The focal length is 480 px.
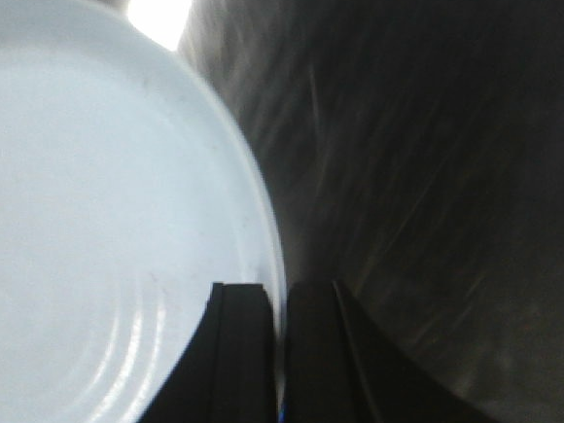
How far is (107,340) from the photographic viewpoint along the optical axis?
0.510ft

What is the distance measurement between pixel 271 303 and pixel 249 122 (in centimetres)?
7.8

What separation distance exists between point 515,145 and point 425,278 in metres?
0.054

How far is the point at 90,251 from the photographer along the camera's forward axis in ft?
0.519

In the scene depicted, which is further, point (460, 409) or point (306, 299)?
point (306, 299)

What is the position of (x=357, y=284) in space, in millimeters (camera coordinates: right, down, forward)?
(25, 24, 160)

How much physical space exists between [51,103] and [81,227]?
0.143 feet

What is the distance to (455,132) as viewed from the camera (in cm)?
16.6

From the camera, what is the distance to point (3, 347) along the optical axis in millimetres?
154

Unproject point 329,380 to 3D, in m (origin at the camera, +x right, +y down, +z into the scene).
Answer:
(0.008, 0.029, 0.087)

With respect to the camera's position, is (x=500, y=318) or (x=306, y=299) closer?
(x=306, y=299)

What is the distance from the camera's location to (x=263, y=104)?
173mm

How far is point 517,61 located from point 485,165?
0.129 feet

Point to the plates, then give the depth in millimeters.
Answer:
(91, 214), 160 millimeters

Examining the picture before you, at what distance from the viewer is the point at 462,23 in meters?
0.172

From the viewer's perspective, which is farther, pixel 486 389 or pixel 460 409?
pixel 486 389

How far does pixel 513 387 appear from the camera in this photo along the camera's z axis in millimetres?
150

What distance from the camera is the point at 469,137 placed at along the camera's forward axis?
0.165 metres
